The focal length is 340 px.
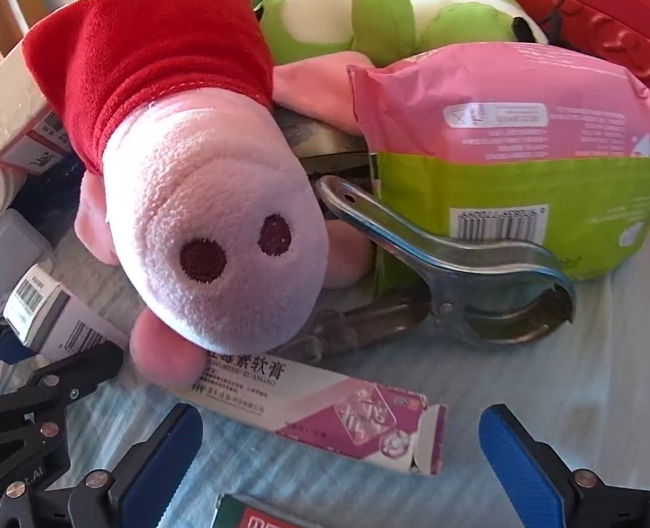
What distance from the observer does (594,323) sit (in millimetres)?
123

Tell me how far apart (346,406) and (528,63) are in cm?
13.6

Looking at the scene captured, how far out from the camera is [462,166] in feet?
0.309

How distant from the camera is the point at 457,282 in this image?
100 millimetres

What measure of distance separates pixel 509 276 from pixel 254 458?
11.7 cm

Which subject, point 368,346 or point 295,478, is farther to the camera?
point 368,346

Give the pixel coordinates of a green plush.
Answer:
(380,16)

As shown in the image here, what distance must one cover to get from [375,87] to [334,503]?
0.475 feet

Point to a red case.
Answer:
(621,32)

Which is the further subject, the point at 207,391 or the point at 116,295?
the point at 116,295

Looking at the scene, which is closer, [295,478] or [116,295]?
[295,478]

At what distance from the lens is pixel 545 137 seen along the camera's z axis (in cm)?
8.8

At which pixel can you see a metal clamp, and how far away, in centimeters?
[457,273], 9.7 centimeters

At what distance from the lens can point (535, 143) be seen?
8.9 centimetres

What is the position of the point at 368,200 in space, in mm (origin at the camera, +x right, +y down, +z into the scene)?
(13, -19, 101)

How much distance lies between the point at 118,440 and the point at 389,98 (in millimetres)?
182

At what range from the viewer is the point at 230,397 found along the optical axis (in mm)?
117

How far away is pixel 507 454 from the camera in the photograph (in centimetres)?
7.7

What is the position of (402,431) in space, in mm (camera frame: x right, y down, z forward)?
(27, 57, 104)

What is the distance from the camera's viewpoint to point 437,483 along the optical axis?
0.102 m
